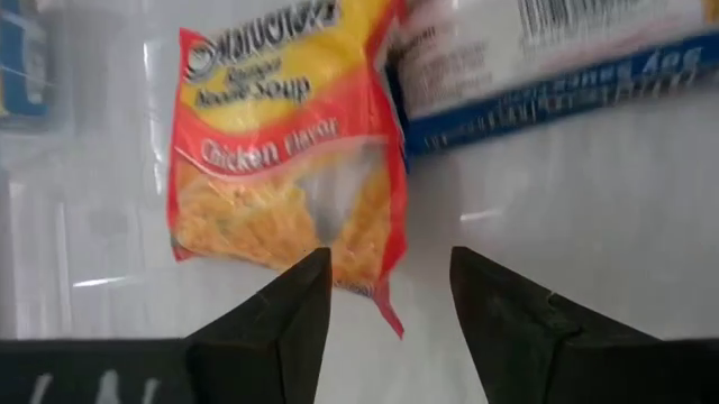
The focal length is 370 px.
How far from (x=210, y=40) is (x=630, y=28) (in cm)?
15.3

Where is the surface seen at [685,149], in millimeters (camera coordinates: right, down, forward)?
(105, -18, 116)

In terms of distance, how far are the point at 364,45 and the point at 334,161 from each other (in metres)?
0.038

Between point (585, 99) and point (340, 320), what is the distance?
5.05 inches

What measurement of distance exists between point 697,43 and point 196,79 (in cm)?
17.2

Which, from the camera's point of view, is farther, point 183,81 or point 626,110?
point 183,81

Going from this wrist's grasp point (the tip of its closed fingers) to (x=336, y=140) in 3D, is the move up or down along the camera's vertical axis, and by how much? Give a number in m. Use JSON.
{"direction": "up", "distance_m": 0.041}

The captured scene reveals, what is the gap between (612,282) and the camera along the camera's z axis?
123mm

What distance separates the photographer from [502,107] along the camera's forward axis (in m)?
0.116

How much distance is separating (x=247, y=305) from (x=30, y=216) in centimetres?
32.1

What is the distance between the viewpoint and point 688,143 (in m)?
0.116

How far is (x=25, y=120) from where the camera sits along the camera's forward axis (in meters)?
0.251

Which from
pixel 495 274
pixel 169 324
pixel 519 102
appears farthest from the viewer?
pixel 169 324

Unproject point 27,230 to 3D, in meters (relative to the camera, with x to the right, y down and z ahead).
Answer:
(-0.265, 0.020, 0.285)

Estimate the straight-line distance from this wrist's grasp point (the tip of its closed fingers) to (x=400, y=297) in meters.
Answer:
0.049

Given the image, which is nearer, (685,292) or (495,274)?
(495,274)

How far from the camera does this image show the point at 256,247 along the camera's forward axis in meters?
0.135

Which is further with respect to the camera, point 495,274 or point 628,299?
point 628,299

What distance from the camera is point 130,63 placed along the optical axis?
0.241 m

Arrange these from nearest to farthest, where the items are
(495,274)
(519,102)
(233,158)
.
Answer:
(495,274) < (519,102) < (233,158)

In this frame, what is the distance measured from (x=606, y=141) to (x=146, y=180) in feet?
0.798

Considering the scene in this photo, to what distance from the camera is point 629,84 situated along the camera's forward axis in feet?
0.345

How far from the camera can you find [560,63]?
0.105 m

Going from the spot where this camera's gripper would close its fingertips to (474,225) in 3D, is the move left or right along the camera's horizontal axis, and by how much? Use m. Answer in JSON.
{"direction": "right", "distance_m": 0.034}

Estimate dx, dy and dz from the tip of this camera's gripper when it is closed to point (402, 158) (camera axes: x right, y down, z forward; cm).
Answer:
(0.3, -3.4, 0.7)

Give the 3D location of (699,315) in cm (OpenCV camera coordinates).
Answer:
(10.6, 3.5, 11.3)

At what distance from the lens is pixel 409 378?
0.496 ft
